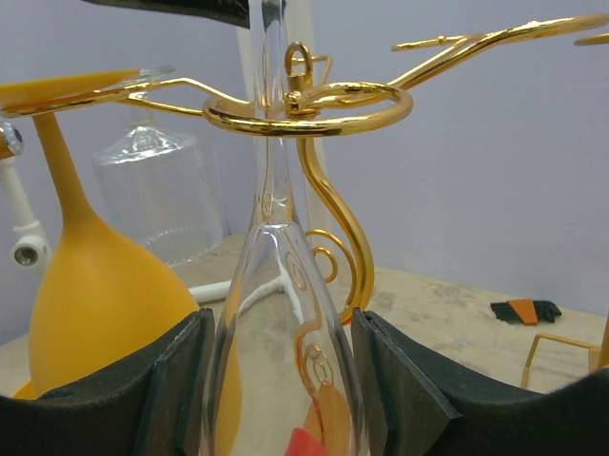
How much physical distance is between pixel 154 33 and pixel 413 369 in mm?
813

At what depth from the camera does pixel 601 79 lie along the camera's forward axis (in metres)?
0.460

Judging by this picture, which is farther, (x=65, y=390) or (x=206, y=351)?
(x=206, y=351)

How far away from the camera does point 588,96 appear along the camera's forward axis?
18.57 inches

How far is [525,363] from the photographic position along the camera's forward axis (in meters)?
0.462

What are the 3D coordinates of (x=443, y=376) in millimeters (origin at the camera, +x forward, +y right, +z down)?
(79, 27, 29)

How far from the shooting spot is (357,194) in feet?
2.308

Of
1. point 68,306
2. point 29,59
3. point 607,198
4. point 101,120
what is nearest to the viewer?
point 68,306

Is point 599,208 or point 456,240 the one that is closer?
point 599,208

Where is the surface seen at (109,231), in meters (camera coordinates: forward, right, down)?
(0.171, -0.082, 0.001)

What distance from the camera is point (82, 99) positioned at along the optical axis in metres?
0.141

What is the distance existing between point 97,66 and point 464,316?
690 millimetres

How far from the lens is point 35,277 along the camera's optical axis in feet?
2.111

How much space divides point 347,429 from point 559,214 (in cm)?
51.7

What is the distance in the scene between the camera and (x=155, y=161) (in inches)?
9.57

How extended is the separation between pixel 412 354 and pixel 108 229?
0.440 feet

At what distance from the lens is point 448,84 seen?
559 mm

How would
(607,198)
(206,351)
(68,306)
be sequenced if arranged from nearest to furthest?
(206,351) < (68,306) < (607,198)

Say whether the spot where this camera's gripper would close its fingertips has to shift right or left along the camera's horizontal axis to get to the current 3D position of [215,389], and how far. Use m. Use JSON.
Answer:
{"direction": "left", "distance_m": 0.019}

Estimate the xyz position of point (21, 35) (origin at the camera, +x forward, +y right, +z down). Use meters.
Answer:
(0.584, -0.412, -0.280)

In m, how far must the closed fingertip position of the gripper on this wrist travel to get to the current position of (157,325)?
0.059

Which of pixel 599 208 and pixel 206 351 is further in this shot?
pixel 599 208

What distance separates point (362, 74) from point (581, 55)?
279 millimetres

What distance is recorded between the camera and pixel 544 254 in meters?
0.552

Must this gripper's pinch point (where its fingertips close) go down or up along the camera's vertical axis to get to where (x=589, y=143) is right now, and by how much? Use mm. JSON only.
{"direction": "up", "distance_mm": 125}

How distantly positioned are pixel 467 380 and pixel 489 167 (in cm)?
54.1

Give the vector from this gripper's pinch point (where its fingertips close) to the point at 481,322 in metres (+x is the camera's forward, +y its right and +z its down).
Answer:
(0.394, 0.236, 0.095)
